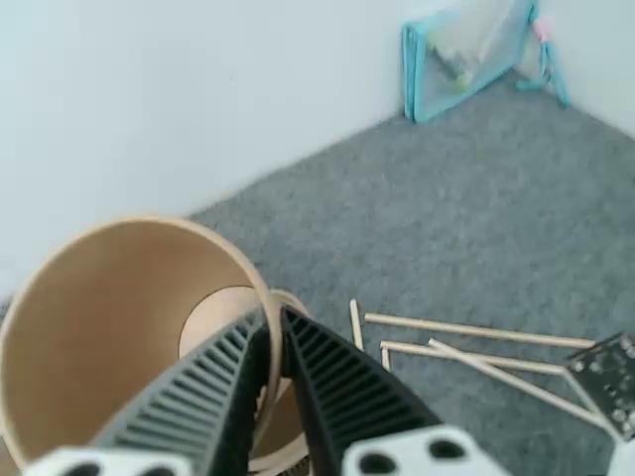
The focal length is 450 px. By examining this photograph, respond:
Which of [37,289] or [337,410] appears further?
[37,289]

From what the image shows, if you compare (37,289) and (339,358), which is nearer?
(339,358)

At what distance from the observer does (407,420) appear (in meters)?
0.083

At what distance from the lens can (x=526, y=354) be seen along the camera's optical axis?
38.4 cm

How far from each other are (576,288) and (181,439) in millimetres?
438

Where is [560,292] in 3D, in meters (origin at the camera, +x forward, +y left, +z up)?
(0.422, -0.233, -0.052)

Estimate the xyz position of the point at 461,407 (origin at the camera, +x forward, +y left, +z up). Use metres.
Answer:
(0.361, -0.121, -0.136)

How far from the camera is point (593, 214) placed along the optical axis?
0.469 meters

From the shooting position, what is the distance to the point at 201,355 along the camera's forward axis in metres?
0.102

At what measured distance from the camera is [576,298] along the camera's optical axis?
417 millimetres

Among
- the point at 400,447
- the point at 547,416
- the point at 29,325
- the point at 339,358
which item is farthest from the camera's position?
the point at 547,416

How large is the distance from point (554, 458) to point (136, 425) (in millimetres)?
356

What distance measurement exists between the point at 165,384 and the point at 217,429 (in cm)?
1.7

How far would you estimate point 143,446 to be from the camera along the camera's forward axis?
78mm

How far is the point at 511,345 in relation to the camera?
390mm

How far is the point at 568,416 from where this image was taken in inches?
13.86
